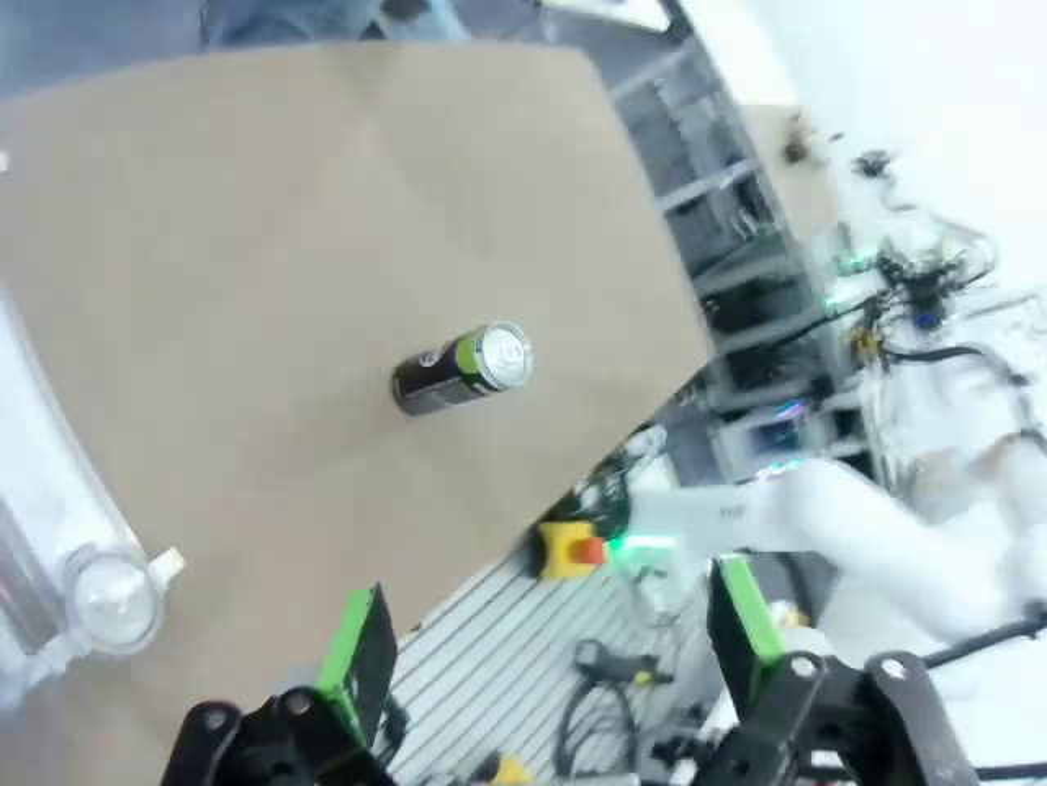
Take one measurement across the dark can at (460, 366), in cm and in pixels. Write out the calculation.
True span: about 5.3 cm
Edge pixels: (452, 341), (471, 400)
Span in the image = sqrt((471 - 452)^2 + (400 - 341)^2) = 62 px
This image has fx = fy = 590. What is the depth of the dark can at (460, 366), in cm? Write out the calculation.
Distance = focal length * true span / span in the image = 590 * 5.3 / 62 = 50.4 cm
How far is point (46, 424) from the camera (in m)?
0.32
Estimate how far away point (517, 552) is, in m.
0.81
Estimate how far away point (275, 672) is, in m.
0.42
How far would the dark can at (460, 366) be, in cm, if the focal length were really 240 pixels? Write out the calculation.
Distance = focal length * true span / span in the image = 240 * 5.3 / 62 = 20.5 cm
